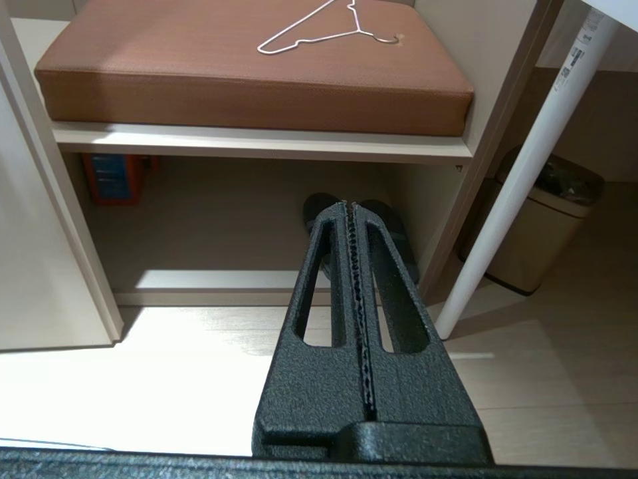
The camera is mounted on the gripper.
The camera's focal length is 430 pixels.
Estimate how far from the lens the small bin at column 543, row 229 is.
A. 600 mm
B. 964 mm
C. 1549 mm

B.

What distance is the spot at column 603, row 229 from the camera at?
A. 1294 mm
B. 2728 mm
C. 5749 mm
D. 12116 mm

A.

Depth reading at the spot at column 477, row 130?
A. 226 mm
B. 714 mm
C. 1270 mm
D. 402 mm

B.

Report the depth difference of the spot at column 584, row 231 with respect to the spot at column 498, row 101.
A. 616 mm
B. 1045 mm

A.

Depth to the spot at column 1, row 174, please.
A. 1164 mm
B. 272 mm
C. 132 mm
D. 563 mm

D.

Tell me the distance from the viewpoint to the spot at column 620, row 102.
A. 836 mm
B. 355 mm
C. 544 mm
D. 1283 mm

D.

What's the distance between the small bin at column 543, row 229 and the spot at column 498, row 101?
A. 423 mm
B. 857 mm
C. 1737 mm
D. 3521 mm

A.

